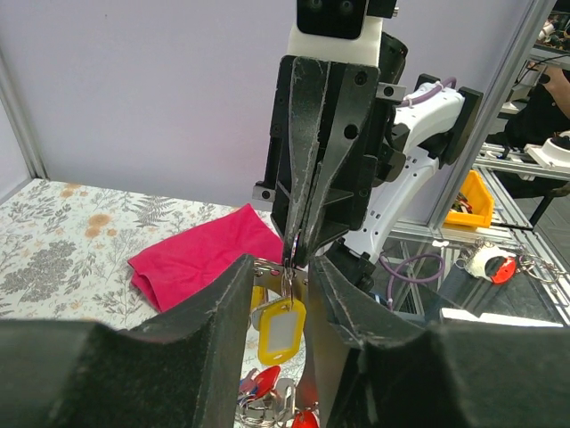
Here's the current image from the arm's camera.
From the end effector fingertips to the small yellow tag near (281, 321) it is 3.7 cm.
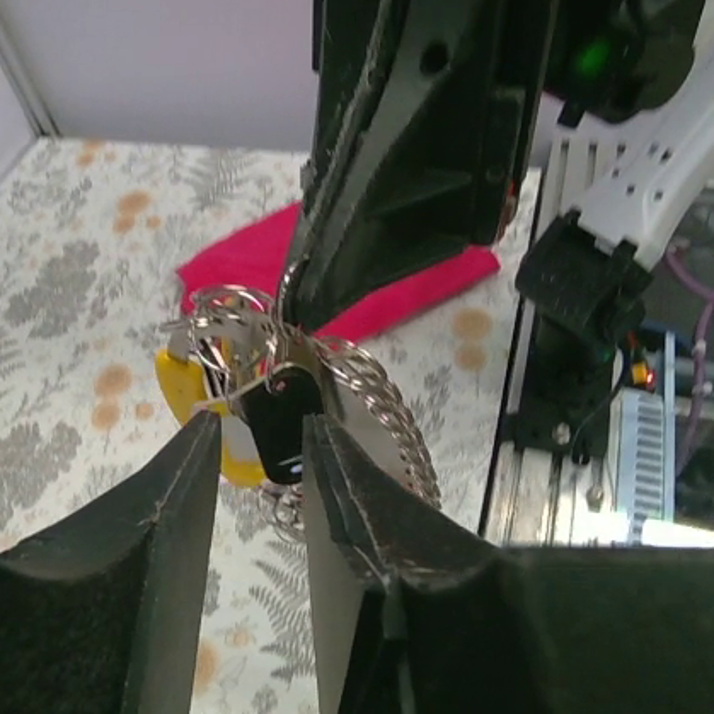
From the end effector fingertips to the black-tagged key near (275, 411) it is 3.3 cm.
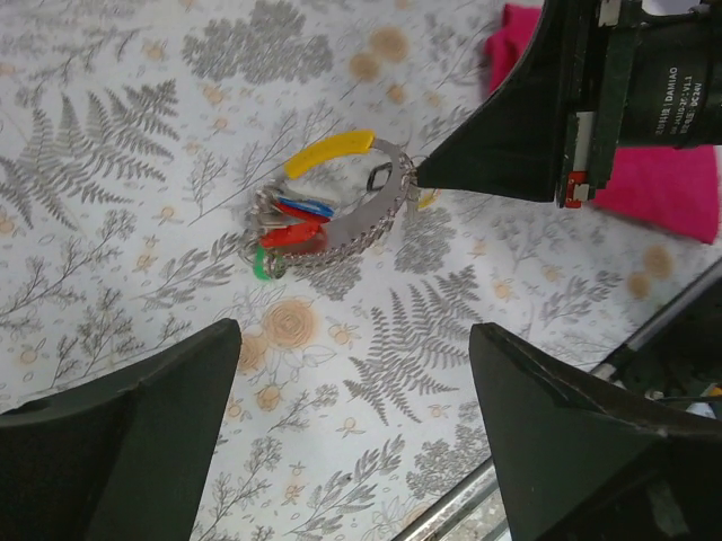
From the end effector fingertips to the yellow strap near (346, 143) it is 19.2 cm.
